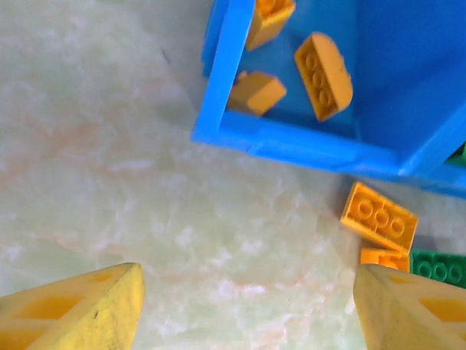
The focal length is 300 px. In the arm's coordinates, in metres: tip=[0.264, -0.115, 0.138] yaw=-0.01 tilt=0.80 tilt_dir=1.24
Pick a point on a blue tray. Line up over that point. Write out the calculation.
Blue tray: at (412, 42)
Spot straight below the gripper: (193, 247)
Error right in the image ≈ 0.141 m
Error up in the image ≈ 0.146 m
Image right, in the arm's axes = (cos(yaw), sin(yaw)) = (cos(-0.01), sin(-0.01)) = (1.000, -0.010)
Image up, in the arm's axes = (-sin(yaw), cos(yaw)) = (0.010, 1.000)
Move = error right * image right + error up * image up = 0.141 * (1.000, -0.010) + 0.146 * (0.010, 1.000) = (0.142, 0.145) m
Target = tip + move = (0.264, -0.115) + (0.142, 0.145) = (0.406, 0.030) m
Distance to move = sqrt(0.142^2 + 0.145^2) = 0.203 m
Lined up before the move (within 0.02 m)? 0.203 >= 0.02, so no
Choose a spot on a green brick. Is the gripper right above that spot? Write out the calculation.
Green brick: at (448, 269)
Spot straight below the gripper: (193, 247)
Error right in the image ≈ 0.207 m
Error up in the image ≈ -0.016 m
Image right, in the arm's axes = (cos(yaw), sin(yaw)) = (cos(-0.01), sin(-0.01)) = (1.000, -0.010)
Image up, in the arm's axes = (-sin(yaw), cos(yaw)) = (0.010, 1.000)
Move = error right * image right + error up * image up = 0.207 * (1.000, -0.010) + (-0.016) * (0.010, 1.000) = (0.207, -0.018) m
Target = tip + move = (0.264, -0.115) + (0.207, -0.018) = (0.471, -0.133) m
Distance to move = sqrt(0.207^2 + (-0.018)^2) = 0.208 m
Lined up (within 0.02 m)? 0.208 >= 0.02, so no
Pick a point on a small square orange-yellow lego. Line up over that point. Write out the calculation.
Small square orange-yellow lego: at (370, 215)
Spot straight below the gripper: (193, 247)
Error right in the image ≈ 0.133 m
Error up in the image ≈ 0.025 m
Image right, in the arm's axes = (cos(yaw), sin(yaw)) = (cos(-0.01), sin(-0.01)) = (1.000, -0.010)
Image up, in the arm's axes = (-sin(yaw), cos(yaw)) = (0.010, 1.000)
Move = error right * image right + error up * image up = 0.133 * (1.000, -0.010) + 0.025 * (0.010, 1.000) = (0.133, 0.024) m
Target = tip + move = (0.264, -0.115) + (0.133, 0.024) = (0.397, -0.091) m
Distance to move = sqrt(0.133^2 + 0.024^2) = 0.135 m
Lined up before the move (within 0.02 m)? 0.135 >= 0.02, so no
